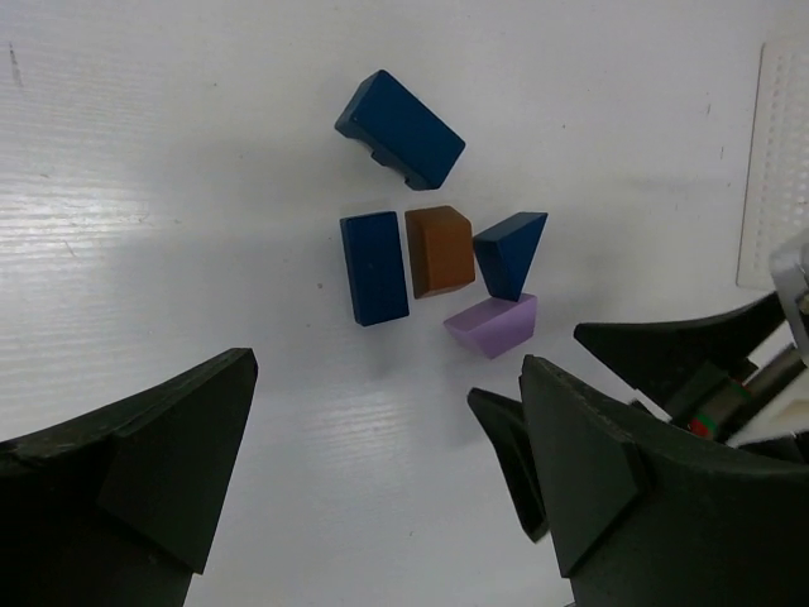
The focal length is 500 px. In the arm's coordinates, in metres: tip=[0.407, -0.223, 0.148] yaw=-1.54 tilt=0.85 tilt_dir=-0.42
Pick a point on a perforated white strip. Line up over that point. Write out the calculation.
Perforated white strip: at (774, 163)
Spot straight below the gripper: (285, 307)
Gap right in the picture ≈ 0.384 m
Gap up in the picture ≈ 0.099 m
Picture right, in the arm's axes = (cos(yaw), sin(yaw)) = (cos(-1.54), sin(-1.54)) = (0.031, -1.000)
Picture up, in the arm's axes = (-sin(yaw), cos(yaw)) = (1.000, 0.031)
Move = gap right × picture right + gap up × picture up = 0.384 × (0.031, -1.000) + 0.099 × (1.000, 0.031) = (0.111, -0.381) m
Target = tip + move = (0.407, -0.223) + (0.111, -0.381) = (0.518, -0.604) m
Length of the move = √(0.111² + (-0.381)²) = 0.397 m
Already lined up (within 0.02 m)? 0.397 ≥ 0.02, so no
